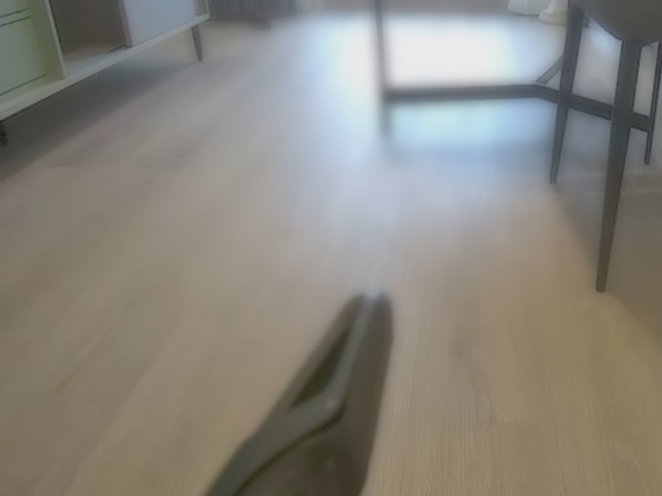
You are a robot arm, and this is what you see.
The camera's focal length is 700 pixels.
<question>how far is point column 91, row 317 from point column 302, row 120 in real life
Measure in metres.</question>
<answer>1.03</answer>
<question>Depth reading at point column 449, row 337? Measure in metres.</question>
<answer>1.06</answer>
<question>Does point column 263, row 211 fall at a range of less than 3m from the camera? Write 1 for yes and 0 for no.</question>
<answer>1</answer>
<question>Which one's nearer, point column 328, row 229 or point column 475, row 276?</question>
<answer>point column 475, row 276</answer>
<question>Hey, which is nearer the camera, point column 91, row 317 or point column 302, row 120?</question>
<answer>point column 91, row 317</answer>
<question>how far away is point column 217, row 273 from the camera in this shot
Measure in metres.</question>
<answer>1.34</answer>
